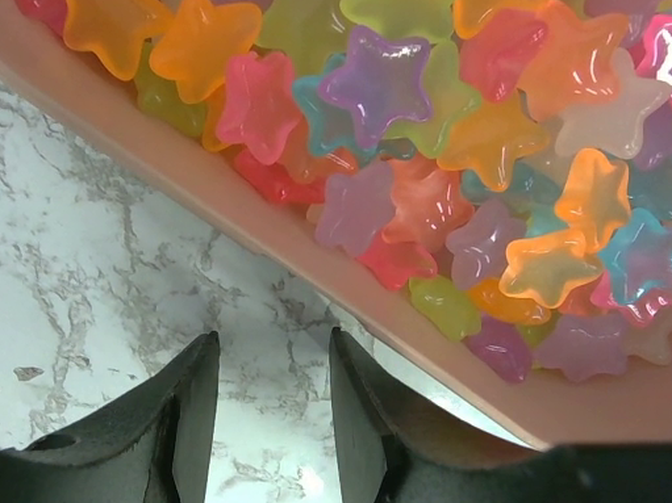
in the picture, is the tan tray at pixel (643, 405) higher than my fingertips No.
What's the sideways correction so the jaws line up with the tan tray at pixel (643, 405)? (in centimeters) 9.1 cm right.
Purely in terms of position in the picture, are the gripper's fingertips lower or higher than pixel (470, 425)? Higher.
